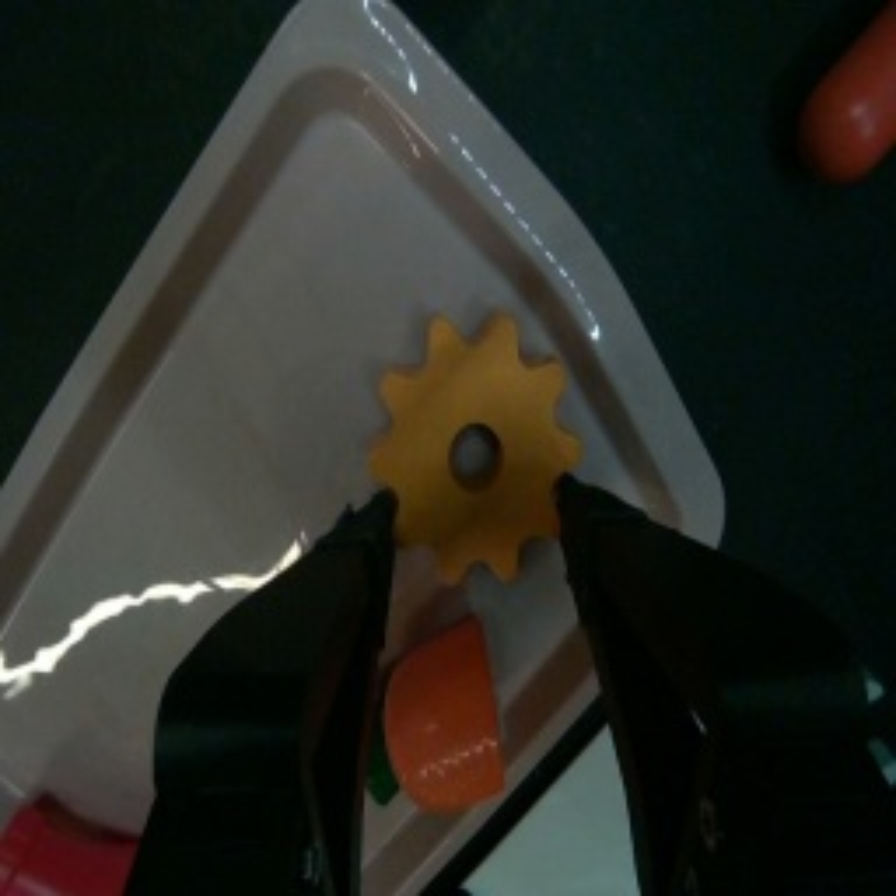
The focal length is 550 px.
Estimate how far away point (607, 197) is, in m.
0.139
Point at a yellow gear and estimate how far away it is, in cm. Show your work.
Location: (484, 386)
Edge pixels: (376, 448), (579, 448)
Apparent size = 579 - 376 = 203 px
Actual size: about 5.0 cm
Distance from the camera = focal length * actual size / apparent size = 550 * 5.0 / 203 = 13.5 cm
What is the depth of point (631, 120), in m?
0.135
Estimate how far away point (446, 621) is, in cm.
16.4
